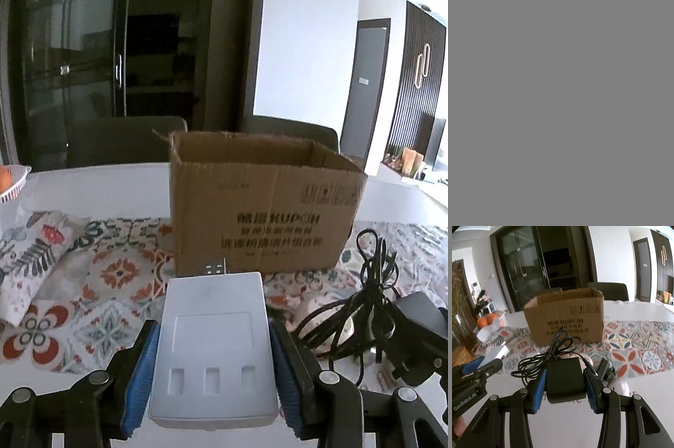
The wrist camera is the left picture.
The spot at (231,152) or the open cardboard box at (260,203): which one is nearer the camera? open cardboard box at (260,203)
The white charger at (214,350) or the spot at (248,89): which one is nearer the camera? white charger at (214,350)
The spot at (422,339) or the spot at (257,429): which one is nearer the camera? spot at (422,339)
The spot at (155,344) or the spot at (98,144): which one is nearer the camera? spot at (155,344)
